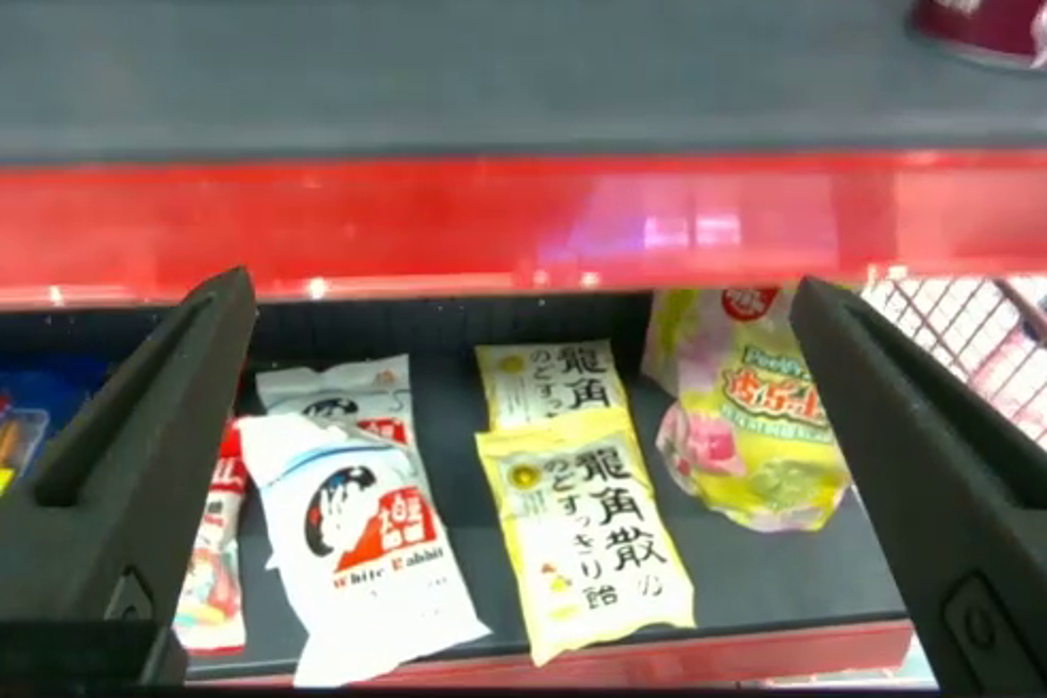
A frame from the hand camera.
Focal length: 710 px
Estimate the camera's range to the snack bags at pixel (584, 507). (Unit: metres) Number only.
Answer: 0.544
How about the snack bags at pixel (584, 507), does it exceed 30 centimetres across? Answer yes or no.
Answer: No.
